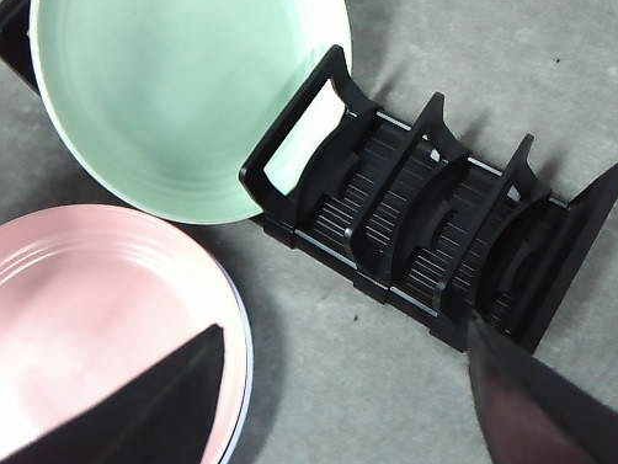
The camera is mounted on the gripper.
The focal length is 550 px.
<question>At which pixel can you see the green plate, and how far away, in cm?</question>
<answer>(180, 54), 33.3 cm</answer>
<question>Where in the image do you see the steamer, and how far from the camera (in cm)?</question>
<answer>I don't see the steamer anywhere in the frame.</answer>
